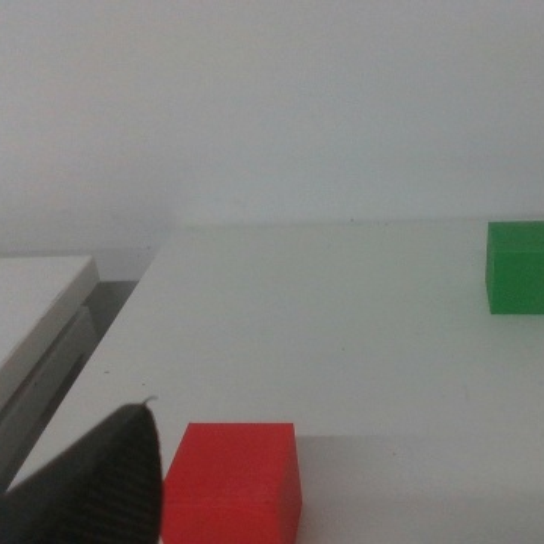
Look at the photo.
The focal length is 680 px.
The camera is 26.0 centimetres above the tabletop.
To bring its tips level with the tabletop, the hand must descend 17.9 centimetres.
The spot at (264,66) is 14.8 centimetres above the tabletop.
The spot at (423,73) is 13.7 centimetres above the tabletop.
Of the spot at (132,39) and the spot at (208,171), the spot at (132,39) is higher.
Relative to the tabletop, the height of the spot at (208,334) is 0.0 centimetres.
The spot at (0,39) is 17.9 centimetres above the tabletop.
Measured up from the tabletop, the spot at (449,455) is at 0.0 centimetres.
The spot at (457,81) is 12.9 centimetres above the tabletop.
